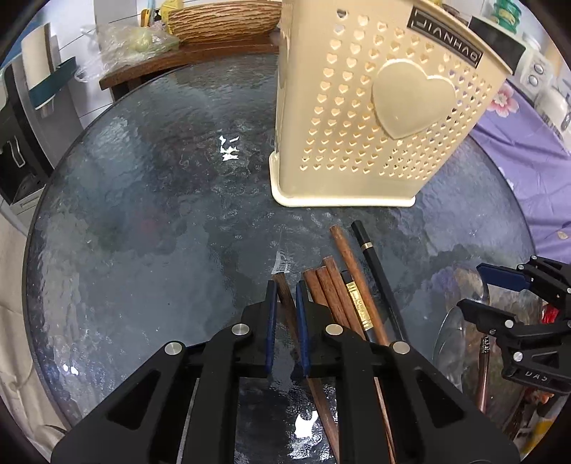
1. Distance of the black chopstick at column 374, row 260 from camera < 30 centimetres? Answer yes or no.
yes
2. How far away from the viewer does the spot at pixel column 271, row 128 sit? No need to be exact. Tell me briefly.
About 21 centimetres from the camera.
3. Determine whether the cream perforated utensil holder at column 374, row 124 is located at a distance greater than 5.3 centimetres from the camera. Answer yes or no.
yes
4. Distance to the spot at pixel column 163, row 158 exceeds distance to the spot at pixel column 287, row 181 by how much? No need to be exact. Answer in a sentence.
The spot at pixel column 163, row 158 is 4 centimetres farther back.
